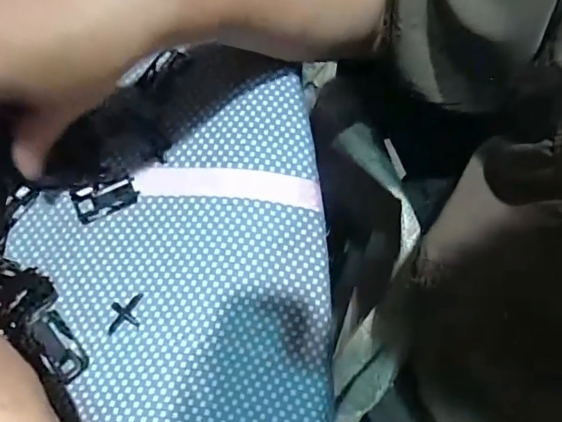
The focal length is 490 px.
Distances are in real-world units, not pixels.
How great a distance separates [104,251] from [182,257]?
0.048 meters

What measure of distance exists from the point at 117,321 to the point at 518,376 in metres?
0.228

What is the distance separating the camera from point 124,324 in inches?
11.30

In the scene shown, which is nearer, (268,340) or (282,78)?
(268,340)

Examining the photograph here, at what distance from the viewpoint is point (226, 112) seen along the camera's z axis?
318 millimetres

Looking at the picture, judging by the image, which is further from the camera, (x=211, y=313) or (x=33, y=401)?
(x=211, y=313)

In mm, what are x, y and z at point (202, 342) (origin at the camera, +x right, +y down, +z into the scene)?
(-45, 75, 282)

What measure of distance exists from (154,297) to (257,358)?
7.1 cm

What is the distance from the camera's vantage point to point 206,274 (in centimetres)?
29.4

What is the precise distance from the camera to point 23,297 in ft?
0.941

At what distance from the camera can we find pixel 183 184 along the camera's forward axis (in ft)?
1.008

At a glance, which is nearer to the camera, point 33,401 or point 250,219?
point 33,401

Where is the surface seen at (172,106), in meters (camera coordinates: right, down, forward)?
(-0.071, -0.068, 0.321)

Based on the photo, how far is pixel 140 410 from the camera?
27.4 centimetres

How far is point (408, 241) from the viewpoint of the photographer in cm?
44.9

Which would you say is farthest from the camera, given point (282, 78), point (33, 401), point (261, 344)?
point (282, 78)

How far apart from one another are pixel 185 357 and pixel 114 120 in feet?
0.505

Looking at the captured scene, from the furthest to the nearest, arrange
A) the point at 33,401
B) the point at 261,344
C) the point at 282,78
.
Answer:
1. the point at 282,78
2. the point at 261,344
3. the point at 33,401

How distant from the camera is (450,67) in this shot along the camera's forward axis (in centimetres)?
30.7

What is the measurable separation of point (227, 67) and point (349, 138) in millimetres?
196

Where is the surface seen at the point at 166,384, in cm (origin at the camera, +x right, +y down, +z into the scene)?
(-6.5, 9.8, 27.8)

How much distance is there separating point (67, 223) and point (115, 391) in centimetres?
10.6

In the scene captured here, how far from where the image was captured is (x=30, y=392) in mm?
222
